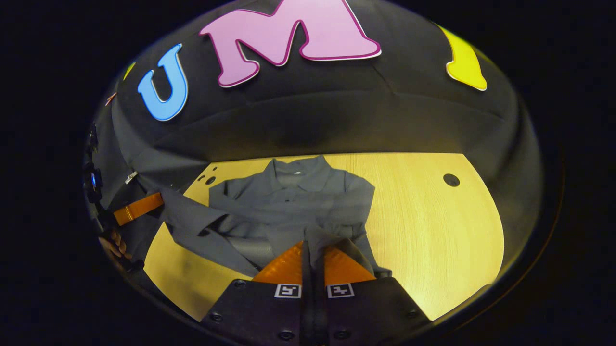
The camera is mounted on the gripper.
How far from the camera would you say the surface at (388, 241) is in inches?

9.2

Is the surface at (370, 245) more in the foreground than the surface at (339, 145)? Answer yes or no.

yes

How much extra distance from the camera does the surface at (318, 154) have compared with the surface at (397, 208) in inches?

7.6

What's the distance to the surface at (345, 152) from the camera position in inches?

17.9

